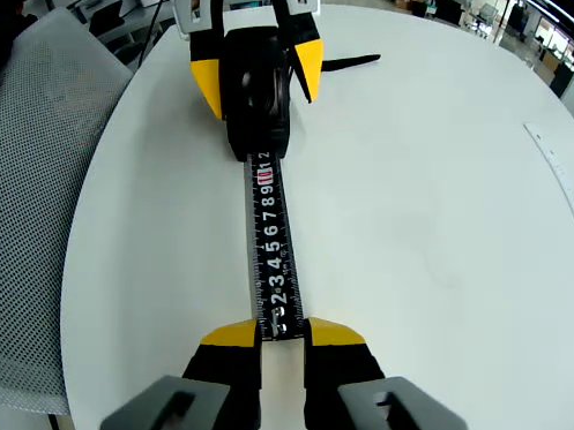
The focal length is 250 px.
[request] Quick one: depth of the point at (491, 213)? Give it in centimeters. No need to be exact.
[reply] approx. 16 cm
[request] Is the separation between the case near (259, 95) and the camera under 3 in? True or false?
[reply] false
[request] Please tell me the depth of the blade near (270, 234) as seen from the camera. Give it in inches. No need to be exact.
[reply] approx. 6 in
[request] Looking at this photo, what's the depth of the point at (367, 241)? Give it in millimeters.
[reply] approx. 150 mm
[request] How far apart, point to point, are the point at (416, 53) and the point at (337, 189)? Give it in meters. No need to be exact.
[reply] approx. 0.32 m
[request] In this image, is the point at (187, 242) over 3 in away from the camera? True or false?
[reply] true
